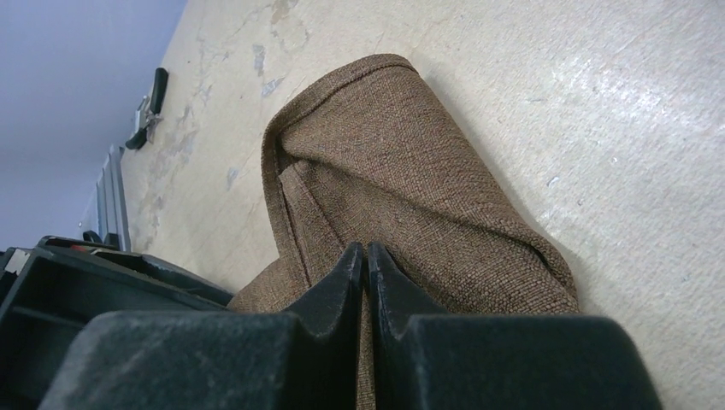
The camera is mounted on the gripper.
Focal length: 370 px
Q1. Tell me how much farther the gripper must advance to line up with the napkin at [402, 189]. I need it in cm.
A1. 0.7 centimeters.

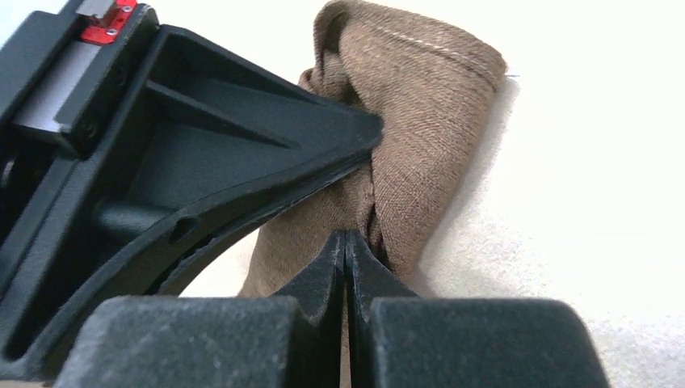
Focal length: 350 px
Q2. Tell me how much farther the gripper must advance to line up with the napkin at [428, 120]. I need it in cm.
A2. 0.9 centimeters.

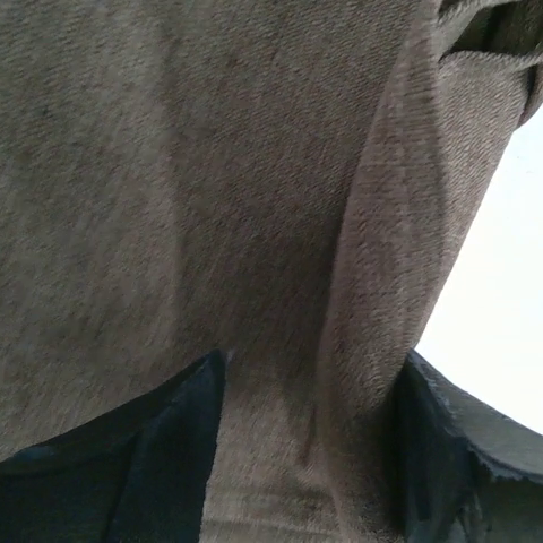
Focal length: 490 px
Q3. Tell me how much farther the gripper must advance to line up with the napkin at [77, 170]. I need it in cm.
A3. 1.2 centimeters.

